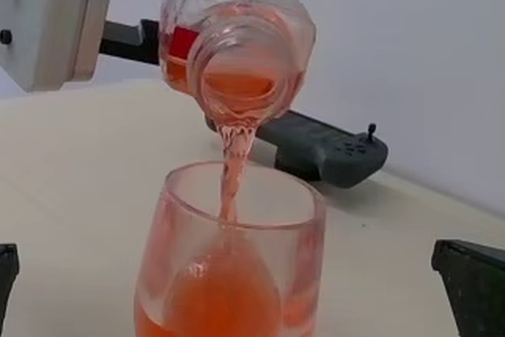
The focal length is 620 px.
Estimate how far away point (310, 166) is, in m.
0.632
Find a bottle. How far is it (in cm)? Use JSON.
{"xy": [238, 38], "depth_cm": 21.5}
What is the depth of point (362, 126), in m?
0.709
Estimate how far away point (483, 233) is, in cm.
58.6
